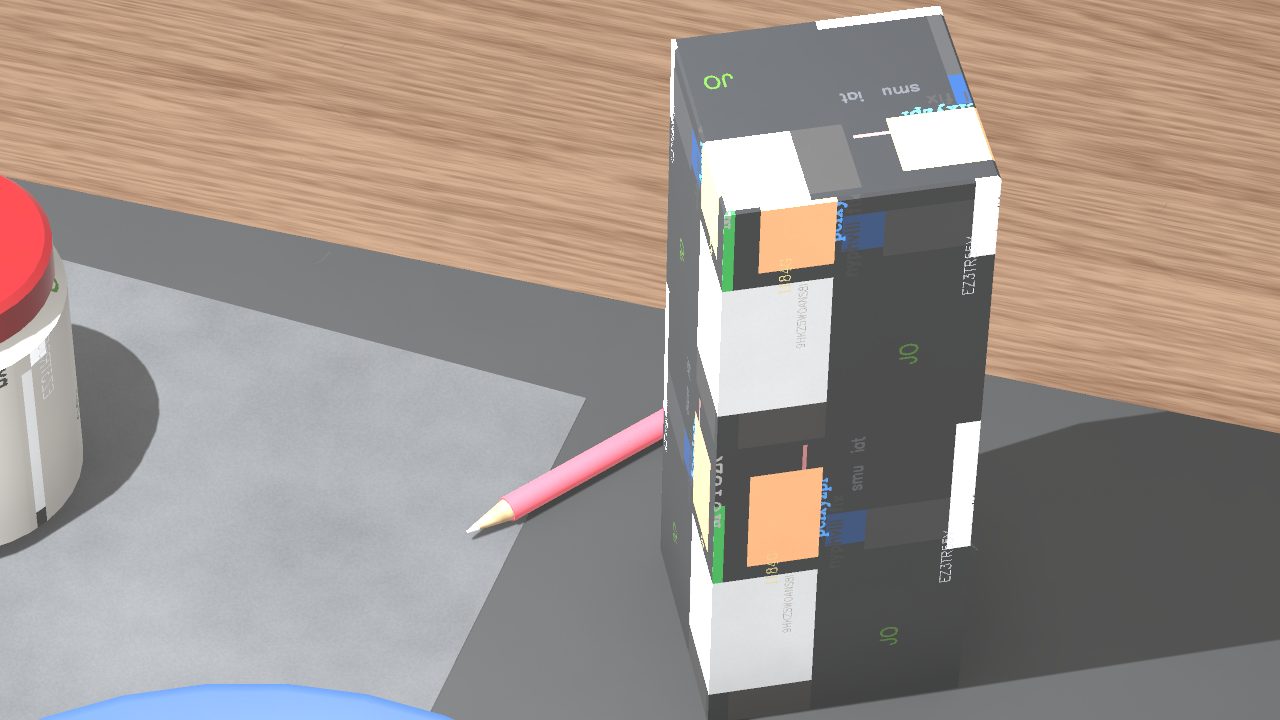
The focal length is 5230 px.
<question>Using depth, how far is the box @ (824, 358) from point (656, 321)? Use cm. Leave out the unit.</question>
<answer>21</answer>
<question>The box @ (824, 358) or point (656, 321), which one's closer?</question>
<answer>box @ (824, 358)</answer>
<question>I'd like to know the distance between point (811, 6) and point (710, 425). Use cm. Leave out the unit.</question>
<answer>137</answer>
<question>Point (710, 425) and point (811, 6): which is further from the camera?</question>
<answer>point (811, 6)</answer>
